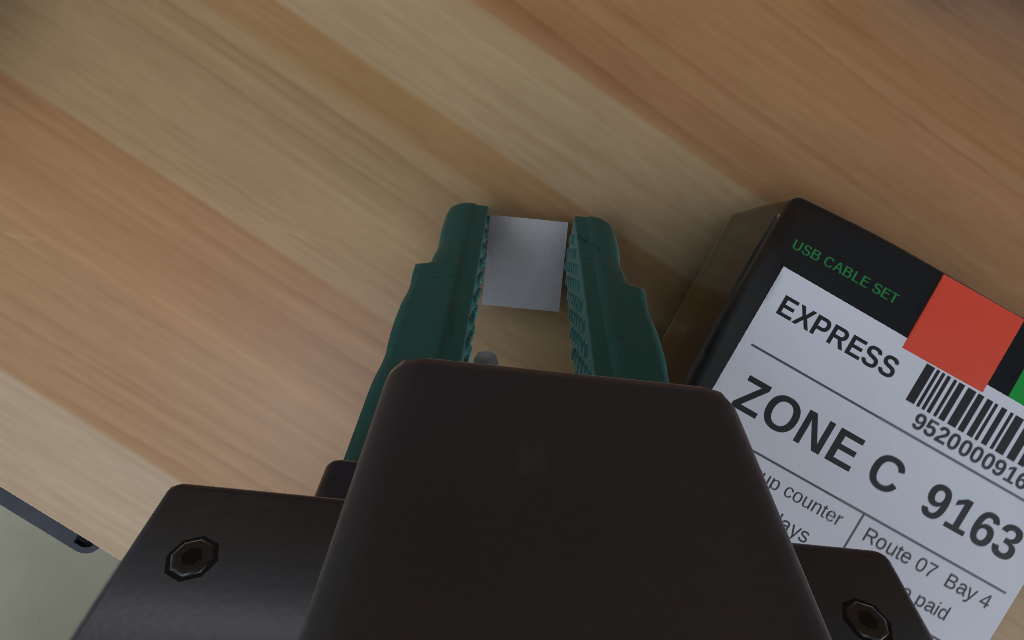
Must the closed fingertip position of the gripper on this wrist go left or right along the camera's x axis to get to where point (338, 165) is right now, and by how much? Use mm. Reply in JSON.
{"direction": "left", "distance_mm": 60}

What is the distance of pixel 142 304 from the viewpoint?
183 millimetres

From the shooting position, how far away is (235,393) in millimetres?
185

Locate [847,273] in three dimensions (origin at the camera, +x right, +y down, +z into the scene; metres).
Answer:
(0.084, -0.012, 0.145)

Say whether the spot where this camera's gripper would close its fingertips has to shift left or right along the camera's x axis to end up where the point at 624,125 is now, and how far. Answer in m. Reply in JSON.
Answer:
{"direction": "right", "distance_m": 0.031}

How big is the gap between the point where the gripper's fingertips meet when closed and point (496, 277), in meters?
0.01

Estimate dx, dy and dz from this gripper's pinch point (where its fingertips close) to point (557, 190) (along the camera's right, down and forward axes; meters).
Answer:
(0.010, -0.017, 0.017)

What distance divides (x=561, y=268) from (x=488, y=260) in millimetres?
22

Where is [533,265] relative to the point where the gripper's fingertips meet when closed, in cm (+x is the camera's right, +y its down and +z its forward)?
(0.2, 0.8, 0.4)

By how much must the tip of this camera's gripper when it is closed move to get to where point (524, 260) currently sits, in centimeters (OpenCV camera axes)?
(-0.1, 0.6, 0.4)

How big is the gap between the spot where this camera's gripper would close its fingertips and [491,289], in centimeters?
1.9

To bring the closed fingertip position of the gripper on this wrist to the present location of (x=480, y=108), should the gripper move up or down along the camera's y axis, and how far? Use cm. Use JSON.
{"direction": "up", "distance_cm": 4.3}

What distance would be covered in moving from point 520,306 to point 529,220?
2.6cm

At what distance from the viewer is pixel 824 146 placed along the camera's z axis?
18.5 centimetres

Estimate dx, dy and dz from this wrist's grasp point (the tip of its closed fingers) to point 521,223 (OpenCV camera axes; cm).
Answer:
(-0.2, -0.4, 0.3)

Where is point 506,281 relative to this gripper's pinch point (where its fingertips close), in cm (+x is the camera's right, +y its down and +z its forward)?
(-0.6, 1.3, 0.4)

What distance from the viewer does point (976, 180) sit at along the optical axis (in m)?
0.19

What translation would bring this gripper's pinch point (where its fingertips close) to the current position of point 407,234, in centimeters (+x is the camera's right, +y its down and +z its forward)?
(-3.8, -0.3, 1.7)

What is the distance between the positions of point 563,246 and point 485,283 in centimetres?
2.6

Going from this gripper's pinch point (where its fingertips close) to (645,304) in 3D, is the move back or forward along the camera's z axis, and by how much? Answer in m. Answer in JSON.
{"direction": "back", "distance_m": 0.042}
